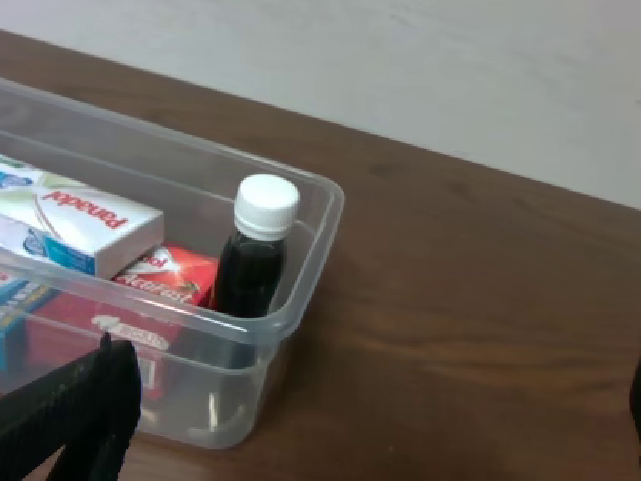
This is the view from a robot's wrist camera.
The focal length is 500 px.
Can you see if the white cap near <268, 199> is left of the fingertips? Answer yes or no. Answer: yes
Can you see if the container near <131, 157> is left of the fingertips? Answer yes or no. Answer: yes
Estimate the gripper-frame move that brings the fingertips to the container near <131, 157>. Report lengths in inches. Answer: left: 6.0 inches, down: 1.1 inches, forward: 8.3 inches
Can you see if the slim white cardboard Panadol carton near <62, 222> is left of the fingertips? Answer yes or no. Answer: yes
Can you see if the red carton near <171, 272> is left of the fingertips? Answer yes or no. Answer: yes
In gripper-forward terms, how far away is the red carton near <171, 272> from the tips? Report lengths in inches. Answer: 6.5 inches
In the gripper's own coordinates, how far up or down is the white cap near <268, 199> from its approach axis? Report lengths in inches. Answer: down: 1.0 inches
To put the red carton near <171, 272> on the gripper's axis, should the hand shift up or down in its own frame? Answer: down
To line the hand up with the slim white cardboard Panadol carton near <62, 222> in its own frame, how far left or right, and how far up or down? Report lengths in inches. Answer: left: 6.5 inches, down: 1.7 inches
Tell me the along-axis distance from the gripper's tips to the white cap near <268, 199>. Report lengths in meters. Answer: 0.142 meters
